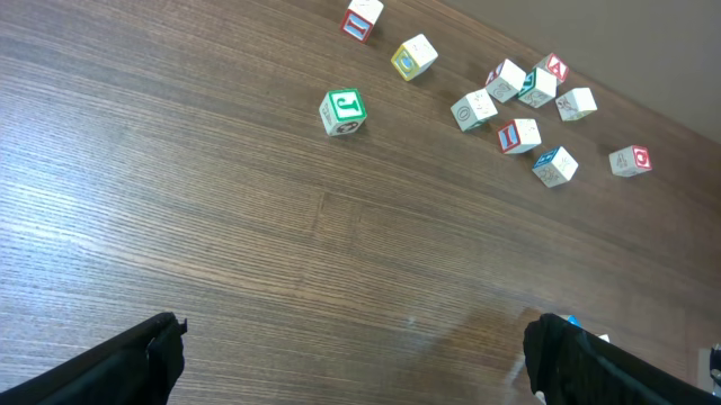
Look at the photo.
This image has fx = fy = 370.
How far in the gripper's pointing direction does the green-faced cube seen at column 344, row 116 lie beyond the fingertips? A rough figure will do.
247 millimeters
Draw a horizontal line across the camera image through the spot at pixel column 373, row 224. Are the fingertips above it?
no
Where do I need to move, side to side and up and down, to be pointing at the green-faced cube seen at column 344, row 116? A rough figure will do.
left: 15 millimeters; up: 0 millimeters
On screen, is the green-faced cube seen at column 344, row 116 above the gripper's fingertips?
yes
